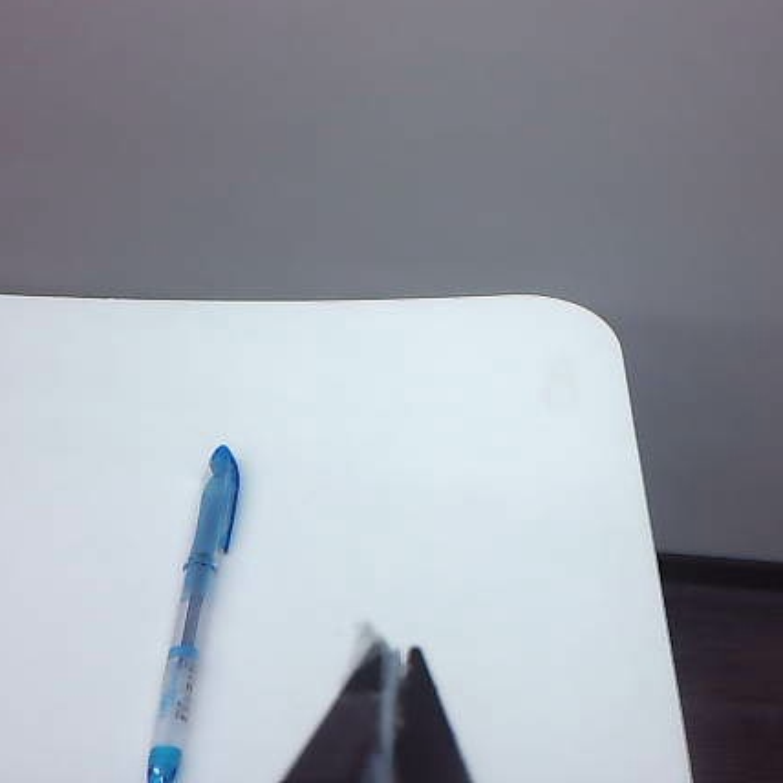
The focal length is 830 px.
(1) Which way — right or left — should the gripper move to line up with the pen near (193, 615)?
Solution: left
(2) Is the cap near (220, 494) located left of the jaws in this frame?
Solution: yes
(3) If we drive the gripper forward 32 cm, do the fingertips go past the point where they'd be even with the pen near (193, 615)?
Solution: yes
(4) Considering only the image's vertical axis, to reach the pen near (193, 615), which way does the cap near (220, 494) need to move?
Solution: down
